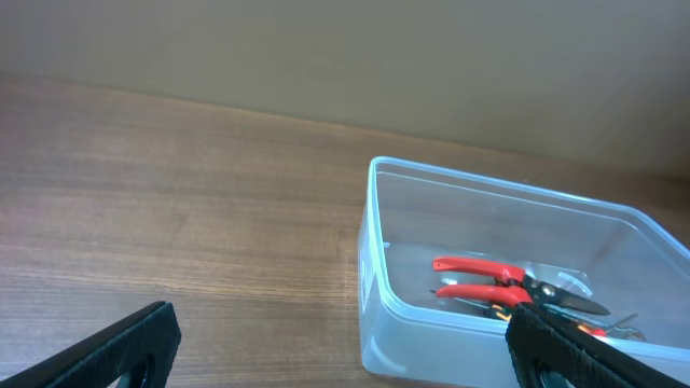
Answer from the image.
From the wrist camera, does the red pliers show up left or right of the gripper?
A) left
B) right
B
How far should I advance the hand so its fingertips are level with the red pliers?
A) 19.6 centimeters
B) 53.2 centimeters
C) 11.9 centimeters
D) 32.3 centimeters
A
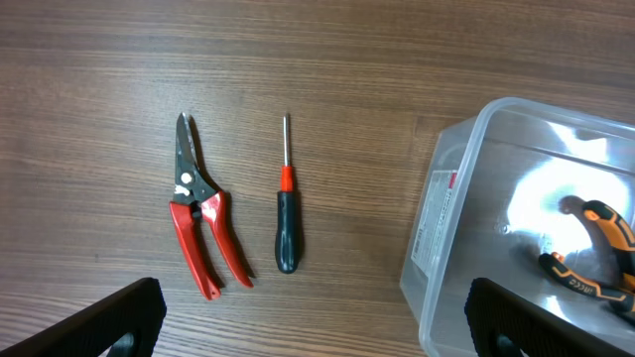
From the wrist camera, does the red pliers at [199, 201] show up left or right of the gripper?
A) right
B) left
B
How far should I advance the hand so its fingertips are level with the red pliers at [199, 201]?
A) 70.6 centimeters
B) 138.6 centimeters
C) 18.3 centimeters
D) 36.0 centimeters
C
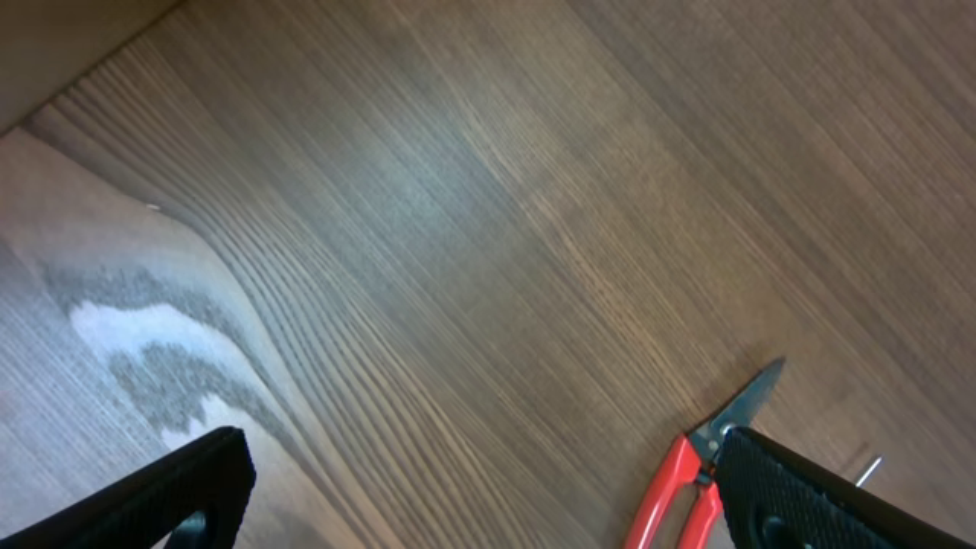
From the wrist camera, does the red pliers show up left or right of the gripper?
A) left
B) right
B
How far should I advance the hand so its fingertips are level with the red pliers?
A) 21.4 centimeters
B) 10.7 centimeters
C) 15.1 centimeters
C
